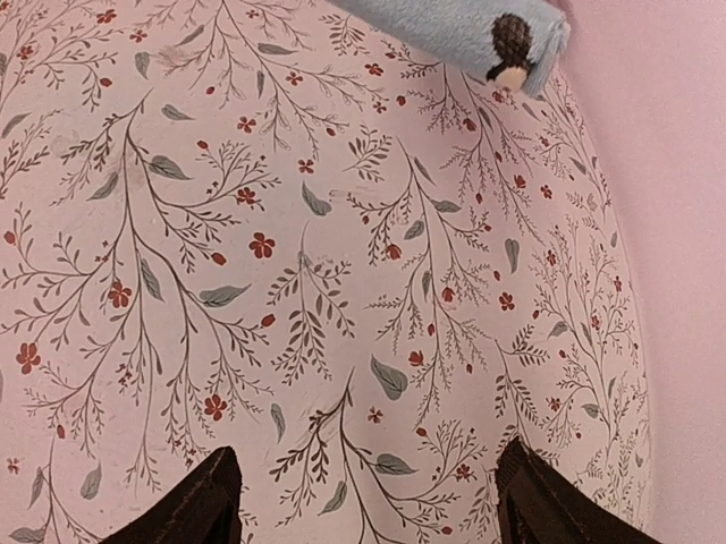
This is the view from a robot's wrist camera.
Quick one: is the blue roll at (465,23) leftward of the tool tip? no
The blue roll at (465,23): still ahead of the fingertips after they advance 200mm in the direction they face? no
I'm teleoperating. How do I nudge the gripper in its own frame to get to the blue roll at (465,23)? 46mm to the right; 126mm up; 121mm forward
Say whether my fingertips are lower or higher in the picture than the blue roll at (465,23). lower
